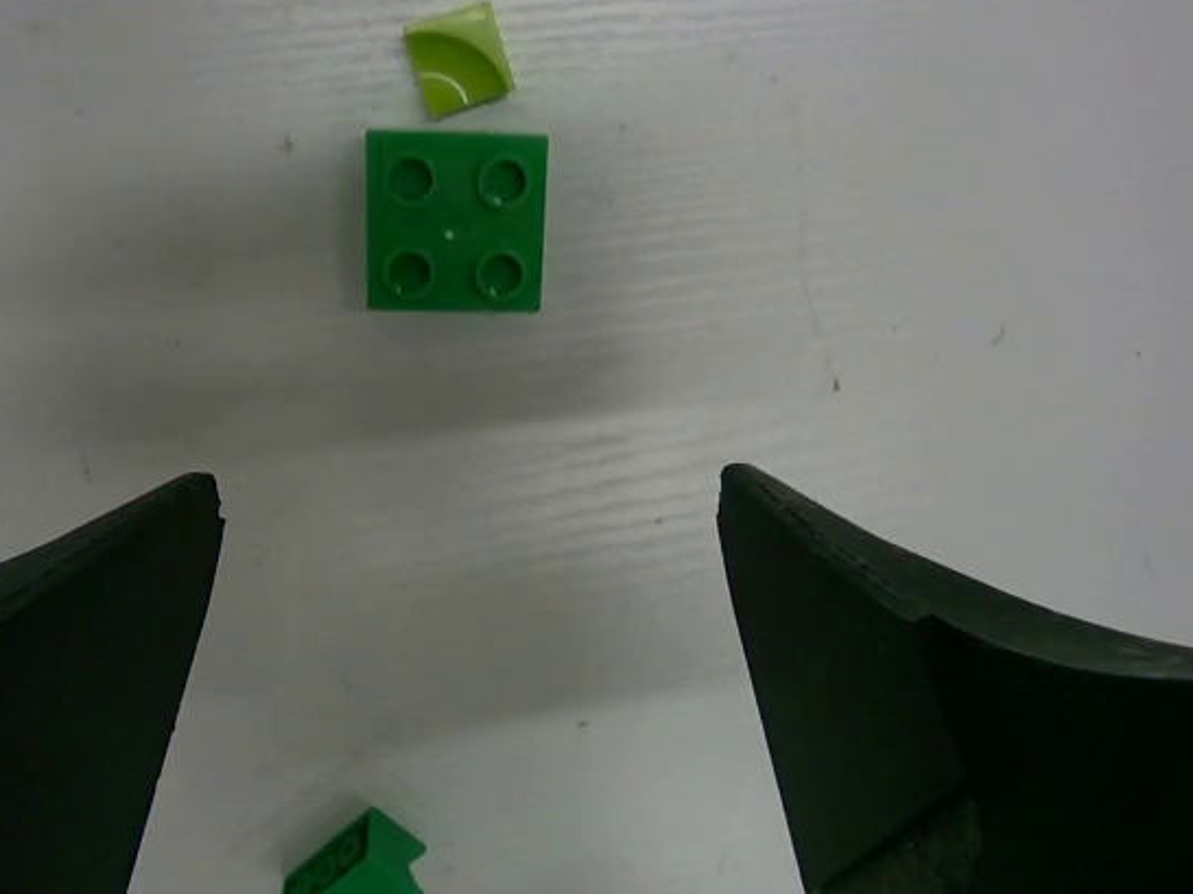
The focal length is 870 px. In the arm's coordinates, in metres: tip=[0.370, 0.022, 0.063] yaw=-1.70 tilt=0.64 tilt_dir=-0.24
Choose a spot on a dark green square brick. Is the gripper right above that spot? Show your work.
Dark green square brick: at (457, 200)
Spot straight below the gripper: (460, 427)
Gap right in the picture ≈ 0.001 m
Gap up in the picture ≈ 0.049 m
Picture right, in the arm's axes = (cos(yaw), sin(yaw)) = (cos(-1.70), sin(-1.70)) = (-0.129, -0.992)
Picture up, in the arm's axes = (-sin(yaw), cos(yaw)) = (0.992, -0.129)
Move = gap right * picture right + gap up * picture up = 0.001 * (-0.129, -0.992) + 0.049 * (0.992, -0.129) = (0.048, -0.007) m
Target = tip + move = (0.370, 0.022) + (0.048, -0.007) = (0.418, 0.015) m
Length of the move = sqrt(0.048^2 + (-0.007)^2) = 0.049 m
Lined up (within 0.02 m)? 0.049 >= 0.02, so no
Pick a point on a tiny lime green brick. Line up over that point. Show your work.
Tiny lime green brick: at (457, 51)
Spot straight below the gripper: (460, 427)
Gap right in the picture ≈ 0.002 m
Gap up in the picture ≈ 0.074 m
Picture right, in the arm's axes = (cos(yaw), sin(yaw)) = (cos(-1.70), sin(-1.70)) = (-0.129, -0.992)
Picture up, in the arm's axes = (-sin(yaw), cos(yaw)) = (0.992, -0.129)
Move = gap right * picture right + gap up * picture up = 0.002 * (-0.129, -0.992) + 0.074 * (0.992, -0.129) = (0.073, -0.012) m
Target = tip + move = (0.370, 0.022) + (0.073, -0.012) = (0.443, 0.010) m
Length of the move = sqrt(0.073^2 + (-0.012)^2) = 0.074 m
Already lined up (within 0.02 m)? 0.074 >= 0.02, so no
